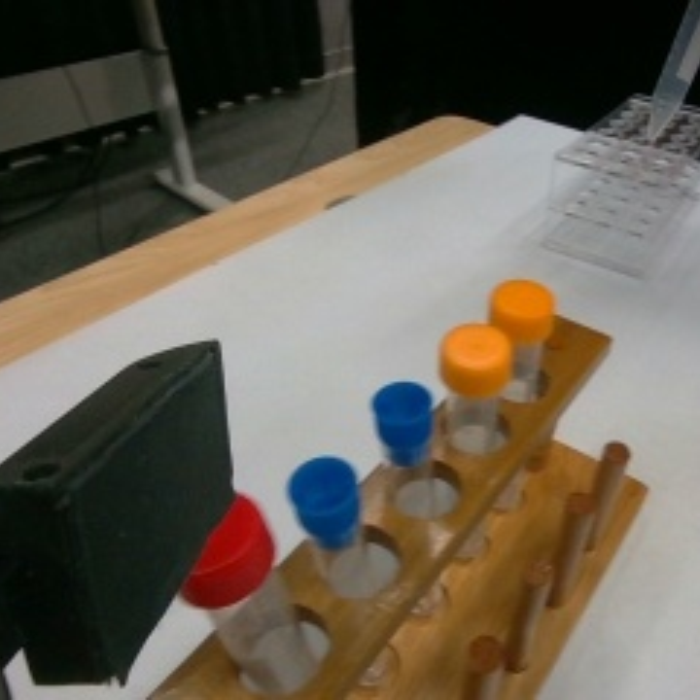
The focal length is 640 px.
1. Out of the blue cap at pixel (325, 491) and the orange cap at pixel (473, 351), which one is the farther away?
The orange cap
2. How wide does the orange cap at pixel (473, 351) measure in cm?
2.0 centimetres
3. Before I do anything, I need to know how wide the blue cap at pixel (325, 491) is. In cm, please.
1.5 centimetres
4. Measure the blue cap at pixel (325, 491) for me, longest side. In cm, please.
2.1 centimetres
